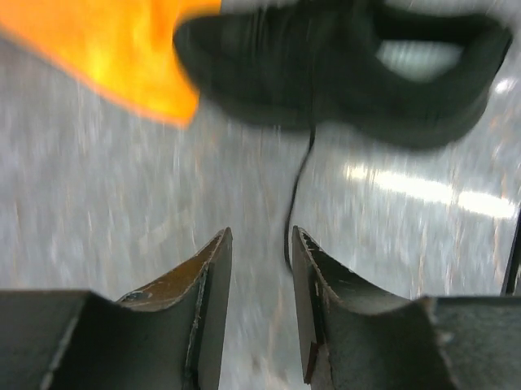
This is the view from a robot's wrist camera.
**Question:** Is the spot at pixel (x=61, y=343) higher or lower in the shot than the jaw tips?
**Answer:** Lower

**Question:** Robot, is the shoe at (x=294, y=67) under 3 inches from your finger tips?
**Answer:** No

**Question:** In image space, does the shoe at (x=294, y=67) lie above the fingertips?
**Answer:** Yes

